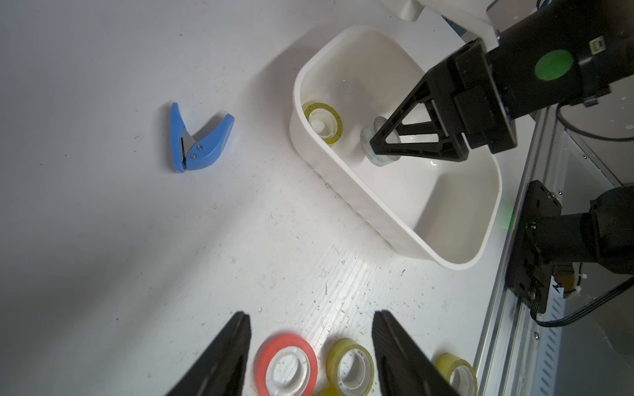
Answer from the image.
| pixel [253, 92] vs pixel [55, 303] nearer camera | Pixel [55, 303] |
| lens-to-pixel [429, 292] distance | 27cm |
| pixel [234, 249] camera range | 21cm |
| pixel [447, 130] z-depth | 16cm |
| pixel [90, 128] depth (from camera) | 19cm |
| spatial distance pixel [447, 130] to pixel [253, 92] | 20cm |
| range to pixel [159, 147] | 21cm |
